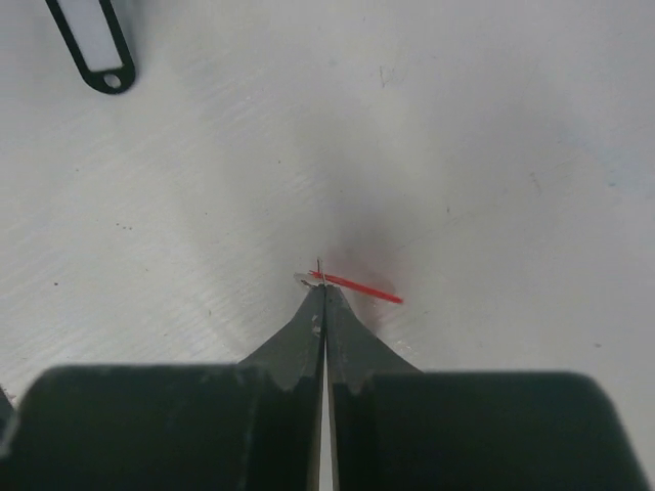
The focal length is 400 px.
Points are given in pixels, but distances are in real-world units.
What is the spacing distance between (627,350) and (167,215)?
0.228 metres

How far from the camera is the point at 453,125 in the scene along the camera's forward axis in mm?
184

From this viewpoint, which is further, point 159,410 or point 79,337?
point 79,337

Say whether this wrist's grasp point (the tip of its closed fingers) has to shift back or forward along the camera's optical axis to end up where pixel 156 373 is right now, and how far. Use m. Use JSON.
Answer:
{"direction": "back", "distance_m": 0.116}

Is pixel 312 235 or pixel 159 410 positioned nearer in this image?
pixel 159 410

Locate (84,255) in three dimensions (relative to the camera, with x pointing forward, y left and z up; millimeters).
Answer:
(182, 112, -2)

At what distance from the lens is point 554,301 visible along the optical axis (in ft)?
0.621

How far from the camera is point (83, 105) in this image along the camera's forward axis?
0.587 ft

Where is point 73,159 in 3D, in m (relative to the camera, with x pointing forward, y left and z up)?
(0.180, 0.116, 0.042)

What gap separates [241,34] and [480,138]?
0.119m

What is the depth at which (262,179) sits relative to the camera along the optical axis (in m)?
0.183

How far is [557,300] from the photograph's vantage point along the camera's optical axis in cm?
18.9

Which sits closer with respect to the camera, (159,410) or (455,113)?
(159,410)

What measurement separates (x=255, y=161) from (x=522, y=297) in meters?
0.141

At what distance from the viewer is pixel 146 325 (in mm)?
185

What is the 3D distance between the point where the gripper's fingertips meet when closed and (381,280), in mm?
45

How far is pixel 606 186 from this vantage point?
187mm

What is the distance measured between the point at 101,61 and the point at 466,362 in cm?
21.6

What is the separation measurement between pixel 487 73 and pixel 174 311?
182 millimetres

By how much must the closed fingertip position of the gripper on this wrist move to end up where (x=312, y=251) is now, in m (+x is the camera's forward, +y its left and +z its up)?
(0.036, 0.006, 0.018)

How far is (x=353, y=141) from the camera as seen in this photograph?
18.3cm

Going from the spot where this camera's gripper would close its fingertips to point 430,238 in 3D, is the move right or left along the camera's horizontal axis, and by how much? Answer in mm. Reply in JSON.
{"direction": "right", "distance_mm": 49}

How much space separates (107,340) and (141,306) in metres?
0.023

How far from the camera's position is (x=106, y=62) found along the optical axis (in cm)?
17.5

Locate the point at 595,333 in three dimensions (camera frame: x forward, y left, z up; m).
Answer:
(0.191, -0.128, -0.040)
